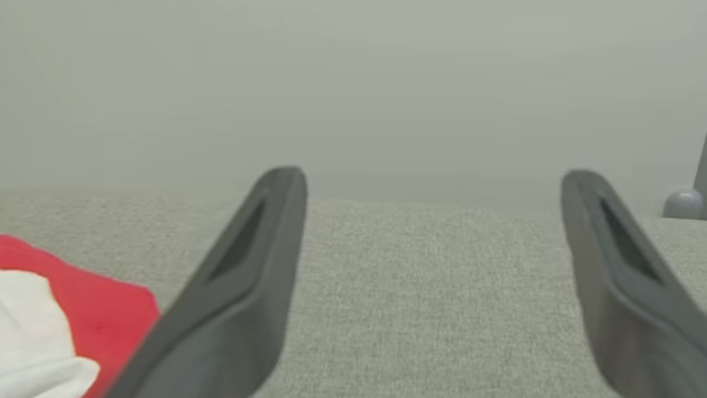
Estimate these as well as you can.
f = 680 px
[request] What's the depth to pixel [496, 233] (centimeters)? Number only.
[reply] 39
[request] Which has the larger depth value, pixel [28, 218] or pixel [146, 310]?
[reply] pixel [28, 218]
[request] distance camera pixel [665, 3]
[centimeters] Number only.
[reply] 59
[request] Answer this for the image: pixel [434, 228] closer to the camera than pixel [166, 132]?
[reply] Yes.
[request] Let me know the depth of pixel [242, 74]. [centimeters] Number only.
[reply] 71
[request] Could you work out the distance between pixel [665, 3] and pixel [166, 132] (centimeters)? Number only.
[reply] 53
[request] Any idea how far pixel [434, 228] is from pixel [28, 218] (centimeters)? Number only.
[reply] 24
